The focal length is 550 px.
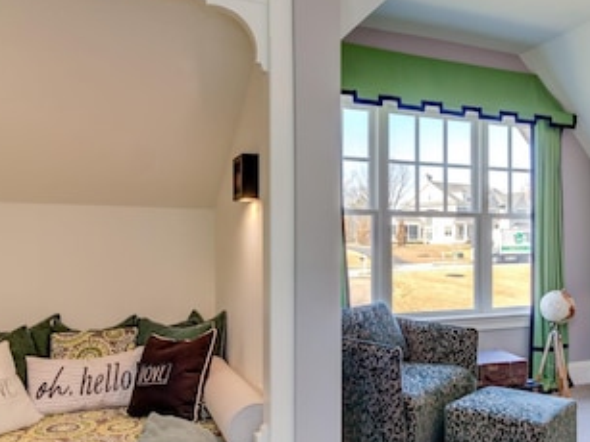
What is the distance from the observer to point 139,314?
10.6 ft

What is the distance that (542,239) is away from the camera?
4.28m

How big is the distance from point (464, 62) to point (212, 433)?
128 inches

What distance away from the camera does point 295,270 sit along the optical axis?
204 cm

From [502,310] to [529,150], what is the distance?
4.43 ft

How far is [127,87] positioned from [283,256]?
1.13 m

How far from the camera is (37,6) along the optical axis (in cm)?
228

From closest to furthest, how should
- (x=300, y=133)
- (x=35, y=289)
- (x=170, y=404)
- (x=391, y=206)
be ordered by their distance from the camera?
(x=300, y=133), (x=170, y=404), (x=35, y=289), (x=391, y=206)

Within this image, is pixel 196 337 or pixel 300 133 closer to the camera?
pixel 300 133

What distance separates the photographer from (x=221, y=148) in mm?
2961

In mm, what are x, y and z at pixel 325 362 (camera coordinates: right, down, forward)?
(125, 536, 2046)

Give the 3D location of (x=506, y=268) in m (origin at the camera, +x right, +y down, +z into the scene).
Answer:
(1.76, 0.39, 4.33)

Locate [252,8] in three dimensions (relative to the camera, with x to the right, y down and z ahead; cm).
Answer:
(-13, -75, 208)

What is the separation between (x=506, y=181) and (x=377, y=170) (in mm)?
1215

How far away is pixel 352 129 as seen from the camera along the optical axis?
3.96 m

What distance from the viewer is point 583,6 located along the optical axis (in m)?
3.55

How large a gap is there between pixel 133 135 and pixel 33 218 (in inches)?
29.9

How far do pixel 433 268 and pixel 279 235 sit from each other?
2371 millimetres

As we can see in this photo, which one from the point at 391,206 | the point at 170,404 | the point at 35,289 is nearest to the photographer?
the point at 170,404

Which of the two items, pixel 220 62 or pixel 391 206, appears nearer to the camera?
pixel 220 62

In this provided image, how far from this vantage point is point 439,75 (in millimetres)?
4012

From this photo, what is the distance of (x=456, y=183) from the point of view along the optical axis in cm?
424

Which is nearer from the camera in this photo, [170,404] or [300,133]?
[300,133]
